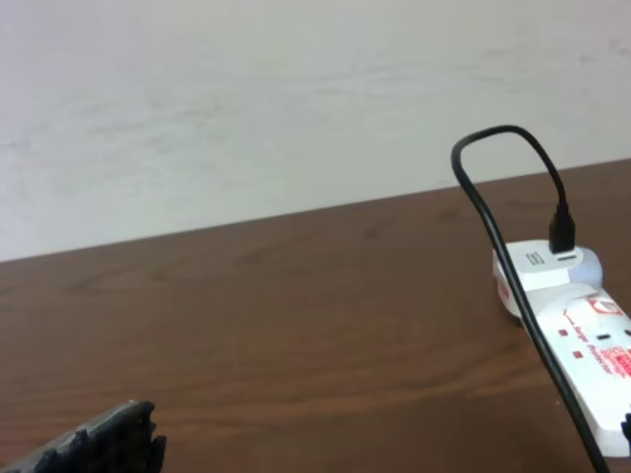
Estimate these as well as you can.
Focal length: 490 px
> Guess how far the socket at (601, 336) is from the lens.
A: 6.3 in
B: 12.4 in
B
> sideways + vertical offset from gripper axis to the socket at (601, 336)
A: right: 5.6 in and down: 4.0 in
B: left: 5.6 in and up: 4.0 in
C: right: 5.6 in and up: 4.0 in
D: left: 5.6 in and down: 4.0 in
A
